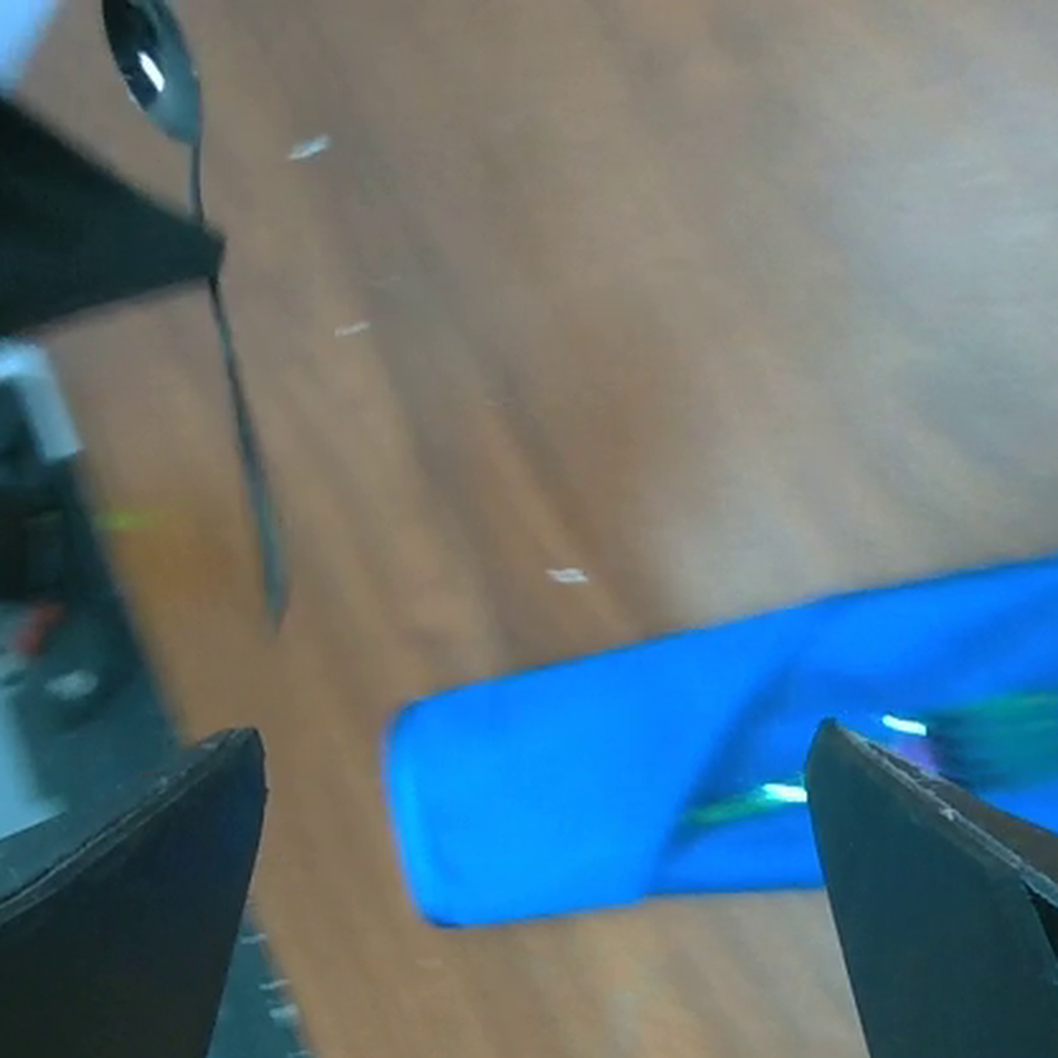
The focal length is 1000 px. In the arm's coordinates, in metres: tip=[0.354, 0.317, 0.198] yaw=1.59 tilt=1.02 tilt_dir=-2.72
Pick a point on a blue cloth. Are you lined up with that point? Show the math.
Blue cloth: at (541, 787)
Going straight down, the gripper lands at: (843, 698)
Error right in the image ≈ -0.104 m
Error up in the image ≈ -0.033 m
Image right, in the arm's axes = (cos(yaw), sin(yaw)) = (cos(1.59), sin(1.59)) = (-0.019, 1.000)
Image up, in the arm's axes = (-sin(yaw), cos(yaw)) = (-1.000, -0.019)
Move = error right × image right + error up × image up = -0.104 × (-0.019, 1.000) + (-0.033) × (-1.000, -0.019) = (0.035, -0.103) m
Goal = tip + move = (0.354, 0.317) + (0.035, -0.103) = (0.389, 0.214) m
Length of the move = √(0.035² + (-0.103)²) = 0.109 m
Lined up (within 0.02 m)? 0.109 ≥ 0.02, so no
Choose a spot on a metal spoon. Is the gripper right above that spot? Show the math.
Metal spoon: at (153, 57)
Going straight down, the gripper lands at: (843, 698)
Error right in the image ≈ -0.165 m
Error up in the image ≈ 0.185 m
Image right, in the arm's axes = (cos(yaw), sin(yaw)) = (cos(1.59), sin(1.59)) = (-0.019, 1.000)
Image up, in the arm's axes = (-sin(yaw), cos(yaw)) = (-1.000, -0.019)
Move = error right × image right + error up × image up = -0.165 × (-0.019, 1.000) + 0.185 × (-1.000, -0.019) = (-0.182, -0.169) m
Goal = tip + move = (0.354, 0.317) + (-0.182, -0.169) = (0.172, 0.148) m
Length of the move = √((-0.182)² + (-0.169)²) = 0.248 m
Lined up (within 0.02 m)? 0.248 ≥ 0.02, so no
